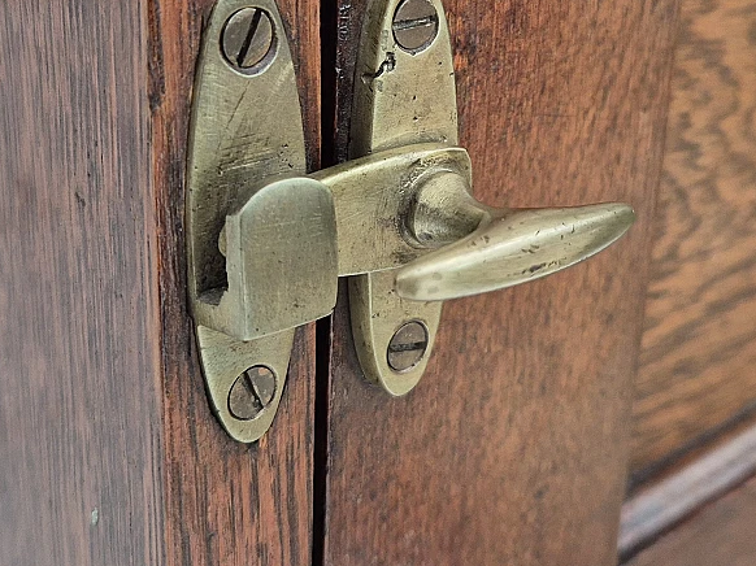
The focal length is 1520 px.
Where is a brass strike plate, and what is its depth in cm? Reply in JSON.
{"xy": [221, 183], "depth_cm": 23.2}
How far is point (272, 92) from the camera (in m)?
0.23
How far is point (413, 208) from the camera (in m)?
0.25
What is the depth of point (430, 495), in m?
0.29
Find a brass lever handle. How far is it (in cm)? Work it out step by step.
Position in the image: (496, 242)
Opposite edges: (399, 268), (629, 227)
Apparent size = sqrt((629 - 399)**2 + (268 - 227)**2) = 234 px
Real size ~ 3.7 cm
Distance = focal length * real size / apparent size = 1520 * 3.7 / 234 = 24.0 cm
